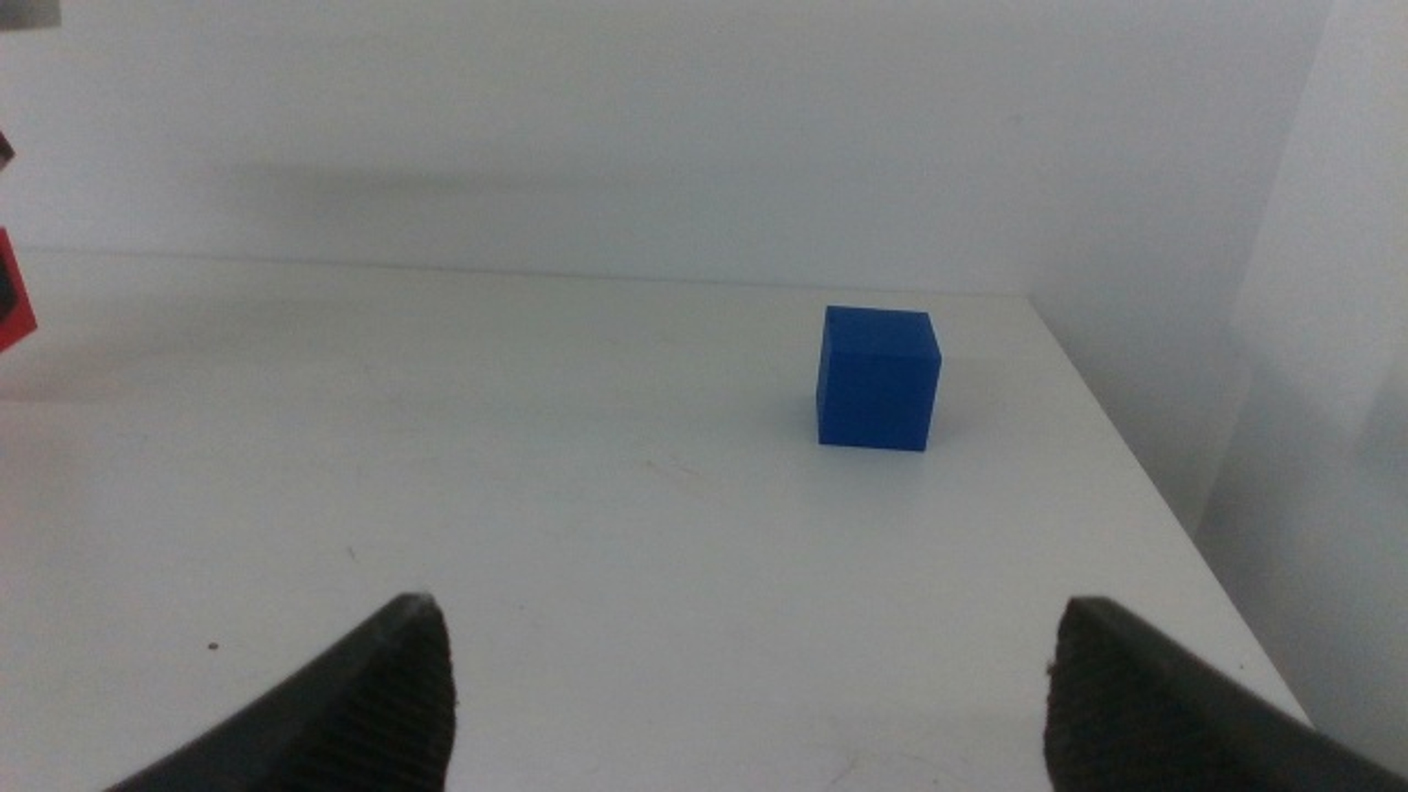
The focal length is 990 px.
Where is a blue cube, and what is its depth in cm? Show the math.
Pixel: (876, 381)
Edge pixels: (873, 447), (883, 311)
Span in pixels = √((883 − 873)² + (447 − 311)²) = 136 px
Real span ≈ 6.7 cm
Depth = focal length × real span ÷ span in pixels = 990 × 6.7 ÷ 136 = 48.8 cm
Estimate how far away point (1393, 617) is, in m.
0.481
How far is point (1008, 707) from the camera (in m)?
0.325
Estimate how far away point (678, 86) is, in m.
0.593
